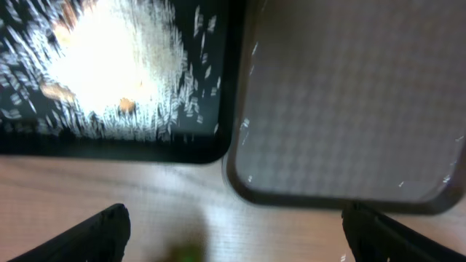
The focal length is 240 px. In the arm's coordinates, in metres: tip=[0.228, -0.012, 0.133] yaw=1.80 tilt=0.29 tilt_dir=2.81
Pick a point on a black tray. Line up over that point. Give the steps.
Black tray: at (350, 127)
Spot straight below the gripper: (211, 134)
Offset right in the image: about 0.151 m
Offset up in the image: about 0.005 m
Image right, in the arm's axes = (cos(yaw), sin(yaw)) = (cos(1.80), sin(1.80)) = (-0.227, 0.974)
Image up, in the arm's axes = (-sin(yaw), cos(yaw)) = (-0.974, -0.227)
Move = offset right * image right + offset up * image up = 0.151 * (-0.227, 0.974) + 0.005 * (-0.974, -0.227) = (-0.039, 0.146) m
Target = tip + move = (0.228, -0.012) + (-0.039, 0.146) = (0.189, 0.134) m
Distance to move = sqrt((-0.039)^2 + 0.146^2) = 0.151 m
Already lined up (within 0.02 m)? 0.151 >= 0.02, so no
